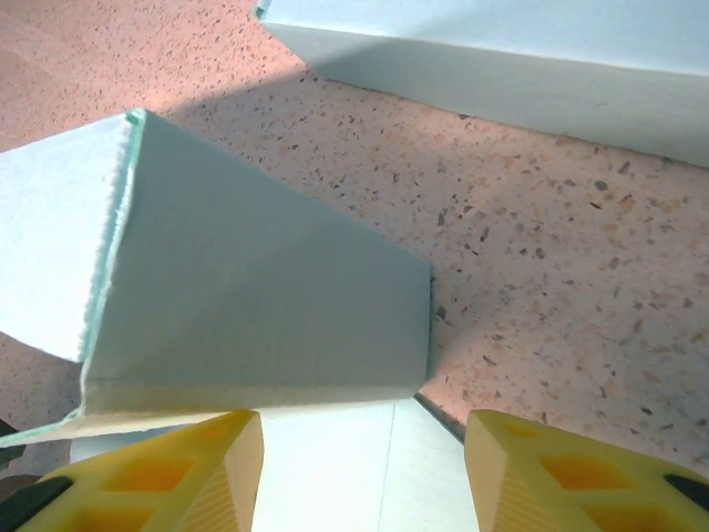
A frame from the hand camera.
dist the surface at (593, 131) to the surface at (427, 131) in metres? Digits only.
0.057
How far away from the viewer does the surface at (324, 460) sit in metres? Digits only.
0.157
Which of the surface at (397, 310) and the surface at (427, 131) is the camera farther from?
surface at (427, 131)
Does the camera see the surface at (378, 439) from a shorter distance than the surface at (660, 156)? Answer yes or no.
No.
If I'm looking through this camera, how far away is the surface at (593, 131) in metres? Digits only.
0.115
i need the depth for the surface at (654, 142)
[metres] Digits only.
0.107
